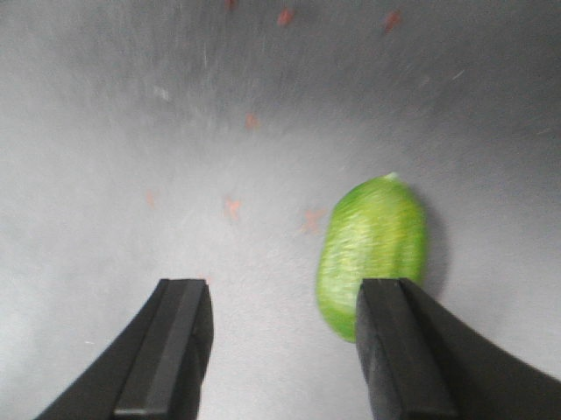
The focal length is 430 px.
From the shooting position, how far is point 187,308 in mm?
96

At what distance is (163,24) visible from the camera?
319 mm

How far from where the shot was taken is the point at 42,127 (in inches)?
13.23

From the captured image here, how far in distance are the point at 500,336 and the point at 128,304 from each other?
0.214 m

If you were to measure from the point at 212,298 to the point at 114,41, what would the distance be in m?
0.212

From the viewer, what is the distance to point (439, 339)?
8.2cm

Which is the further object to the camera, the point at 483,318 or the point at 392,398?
the point at 483,318

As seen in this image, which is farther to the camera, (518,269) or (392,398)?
(518,269)

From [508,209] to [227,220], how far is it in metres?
0.155

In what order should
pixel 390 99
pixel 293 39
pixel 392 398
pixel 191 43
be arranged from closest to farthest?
1. pixel 392 398
2. pixel 390 99
3. pixel 293 39
4. pixel 191 43

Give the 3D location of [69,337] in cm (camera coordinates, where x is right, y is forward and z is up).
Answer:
(-13.9, 28.8, -9.3)

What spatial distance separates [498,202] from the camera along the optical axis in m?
0.218

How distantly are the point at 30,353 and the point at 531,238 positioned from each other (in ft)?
1.036

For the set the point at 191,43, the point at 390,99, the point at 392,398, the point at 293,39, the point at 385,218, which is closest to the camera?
the point at 392,398

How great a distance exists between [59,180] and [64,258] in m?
0.059

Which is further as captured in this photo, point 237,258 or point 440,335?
point 237,258

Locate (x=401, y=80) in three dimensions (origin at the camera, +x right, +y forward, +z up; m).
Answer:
(0.070, 0.249, 0.067)

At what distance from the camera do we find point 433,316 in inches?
3.53

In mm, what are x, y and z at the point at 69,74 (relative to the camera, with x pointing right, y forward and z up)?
(-164, 339, 96)

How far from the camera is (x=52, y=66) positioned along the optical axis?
34.7 centimetres

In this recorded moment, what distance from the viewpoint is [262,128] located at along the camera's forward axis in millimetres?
273

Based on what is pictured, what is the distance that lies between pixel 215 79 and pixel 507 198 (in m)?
0.193

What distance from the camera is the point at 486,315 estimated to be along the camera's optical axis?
0.209 m
